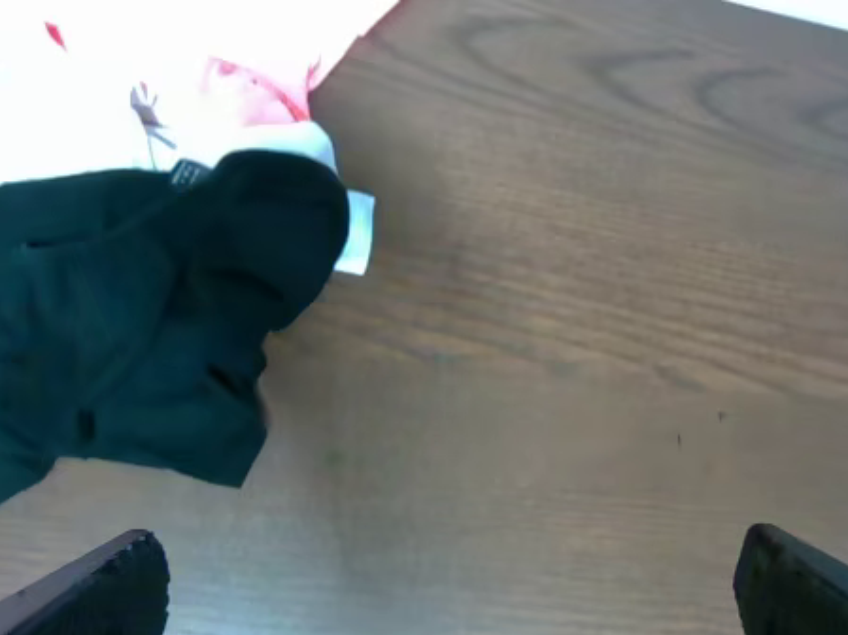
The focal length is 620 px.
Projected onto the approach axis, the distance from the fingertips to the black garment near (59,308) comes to 199 millimetres.
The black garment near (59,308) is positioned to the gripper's left.
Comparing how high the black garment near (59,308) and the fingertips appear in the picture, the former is higher.
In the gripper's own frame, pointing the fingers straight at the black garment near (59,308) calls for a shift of 183 millimetres left and 43 millimetres down.
